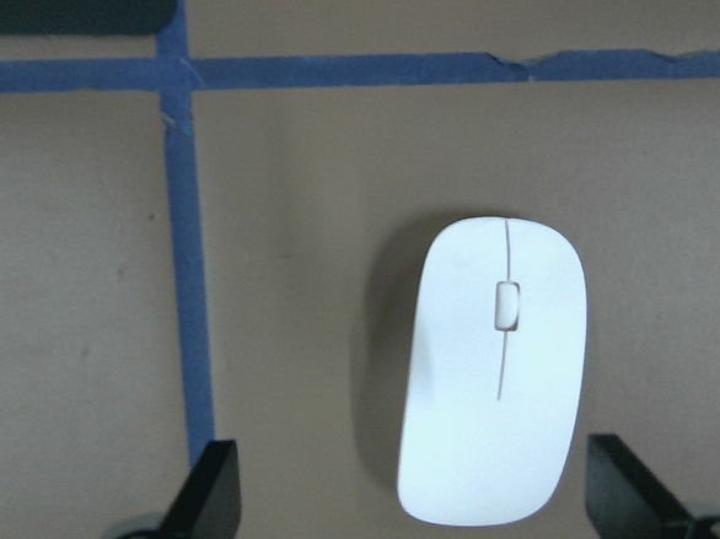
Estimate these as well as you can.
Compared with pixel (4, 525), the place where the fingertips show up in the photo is higher.
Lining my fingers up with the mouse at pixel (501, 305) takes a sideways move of 0.03 m right.
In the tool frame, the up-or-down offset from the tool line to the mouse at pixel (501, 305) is 0.04 m up.
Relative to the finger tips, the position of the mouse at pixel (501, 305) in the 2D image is higher.
